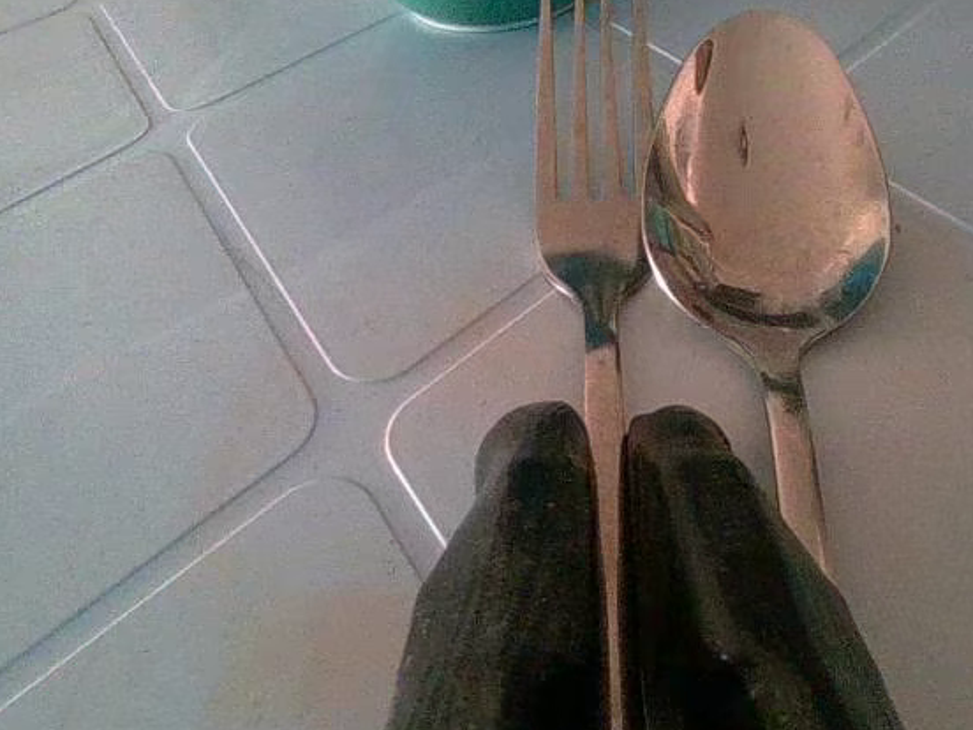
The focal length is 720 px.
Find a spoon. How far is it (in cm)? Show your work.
Pixel: (765, 191)
Opposite edges: (651, 261), (862, 303)
Size in the image = √((862 − 651)² + (303 − 261)²) = 215 px
Physical size ≈ 3.4 cm
Distance from the camera = focal length × physical size / size in the image = 720 × 3.4 / 215 = 11.4 cm
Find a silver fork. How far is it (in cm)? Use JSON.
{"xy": [589, 240], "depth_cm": 12.9}
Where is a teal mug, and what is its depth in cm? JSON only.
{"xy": [519, 2], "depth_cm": 17.4}
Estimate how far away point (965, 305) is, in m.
0.118
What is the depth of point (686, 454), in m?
0.082
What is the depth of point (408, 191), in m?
0.143
